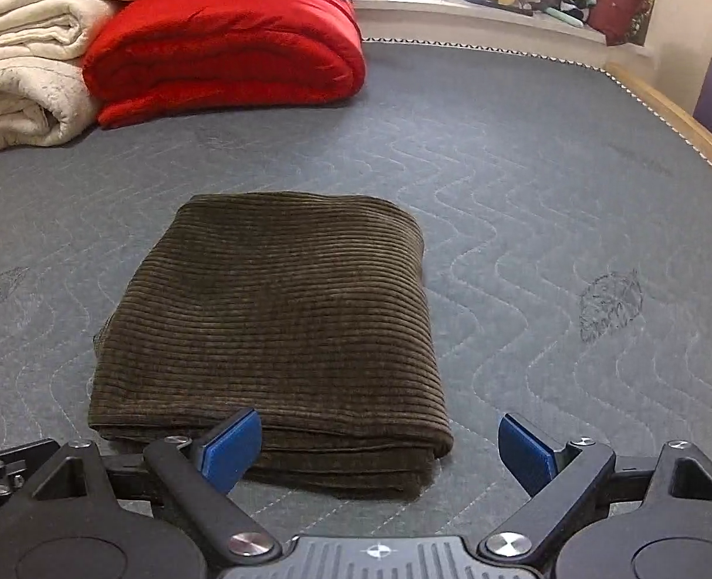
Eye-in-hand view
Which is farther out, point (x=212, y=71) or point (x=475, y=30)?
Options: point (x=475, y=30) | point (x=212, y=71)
point (x=475, y=30)

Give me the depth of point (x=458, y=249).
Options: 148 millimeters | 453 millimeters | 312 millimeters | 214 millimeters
453 millimeters

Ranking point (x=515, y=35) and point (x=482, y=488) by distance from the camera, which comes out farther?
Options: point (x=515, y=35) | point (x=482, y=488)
point (x=515, y=35)

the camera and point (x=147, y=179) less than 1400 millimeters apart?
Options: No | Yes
Yes

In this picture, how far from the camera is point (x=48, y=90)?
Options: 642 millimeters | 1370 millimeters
642 millimeters

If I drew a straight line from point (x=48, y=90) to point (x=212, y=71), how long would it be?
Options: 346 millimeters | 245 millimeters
346 millimeters

